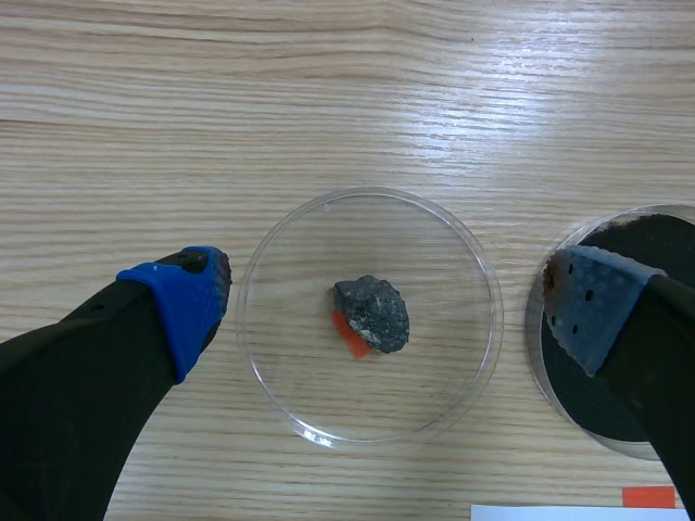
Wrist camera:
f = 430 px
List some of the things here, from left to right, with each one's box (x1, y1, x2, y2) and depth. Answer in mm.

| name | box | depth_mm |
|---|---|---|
| clear petri dish | [237, 188, 503, 452] | 156 |
| orange tape piece | [331, 309, 372, 360] | 156 |
| dark gray rock | [333, 276, 409, 353] | 150 |
| clear petri dish | [525, 205, 695, 460] | 157 |
| black powder | [541, 214, 695, 442] | 158 |
| orange tape piece | [622, 486, 675, 509] | 160 |

